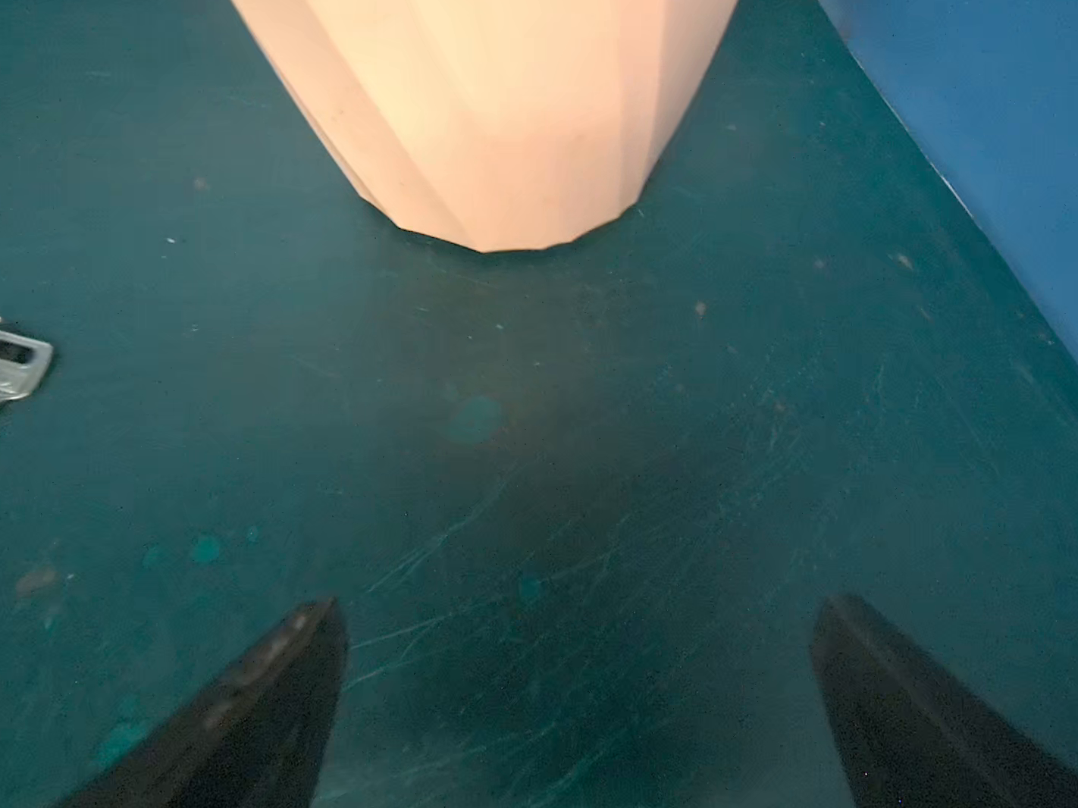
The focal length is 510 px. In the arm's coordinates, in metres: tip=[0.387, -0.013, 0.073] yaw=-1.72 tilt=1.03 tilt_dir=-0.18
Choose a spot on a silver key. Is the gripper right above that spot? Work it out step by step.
Silver key: pixel (2, 366)
Going straight down, the gripper lands at: (573, 667)
Error right in the picture ~ -0.201 m
Error up in the picture ~ 0.082 m
Picture right, in the arm's axes = (cos(yaw), sin(yaw)) = (cos(-1.72), sin(-1.72)) = (-0.149, -0.989)
Picture up, in the arm's axes = (-sin(yaw), cos(yaw)) = (0.989, -0.149)
Move = error right * picture right + error up * picture up = -0.201 * (-0.149, -0.989) + 0.082 * (0.989, -0.149) = (0.111, 0.187) m
New position = tip + move = (0.387, -0.013) + (0.111, 0.187) = (0.498, 0.174) m
Length of the move = sqrt(0.111**2 + 0.187**2) = 0.217 m
Lined up (within 0.02 m)? 0.217 >= 0.02, so no
